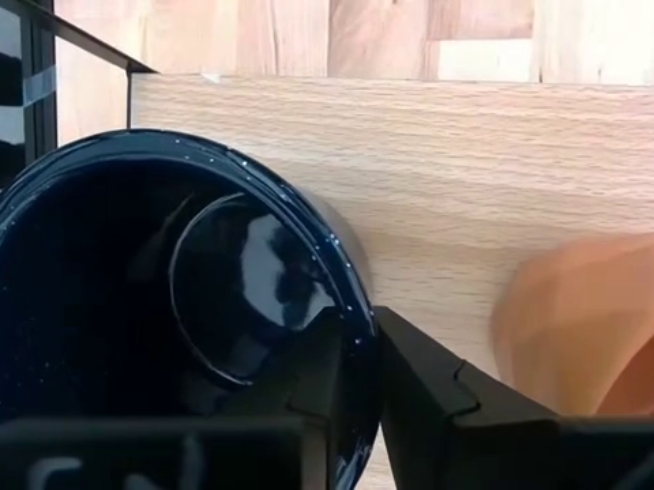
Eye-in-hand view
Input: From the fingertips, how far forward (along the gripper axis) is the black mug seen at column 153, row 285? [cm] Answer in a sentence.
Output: Depth-wise, along the approach, the black mug seen at column 153, row 285 lies in front of the fingers by 3.7 cm.
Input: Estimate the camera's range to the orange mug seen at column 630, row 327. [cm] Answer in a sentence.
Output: Along the camera's viewing axis, the orange mug seen at column 630, row 327 is 7.2 cm out.
